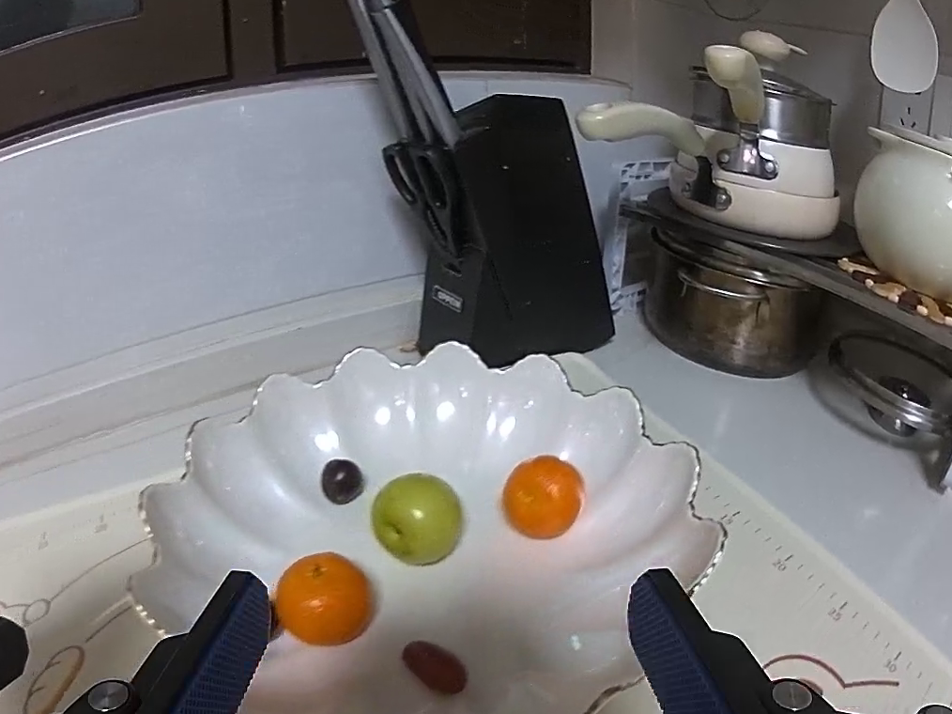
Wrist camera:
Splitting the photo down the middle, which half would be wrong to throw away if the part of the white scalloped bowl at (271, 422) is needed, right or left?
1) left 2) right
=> 1
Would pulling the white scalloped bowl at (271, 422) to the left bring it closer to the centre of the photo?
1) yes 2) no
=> 2
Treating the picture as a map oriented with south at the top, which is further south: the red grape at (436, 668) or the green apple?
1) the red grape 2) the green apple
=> 2
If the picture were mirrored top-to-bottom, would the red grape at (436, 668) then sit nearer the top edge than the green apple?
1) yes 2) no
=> 1
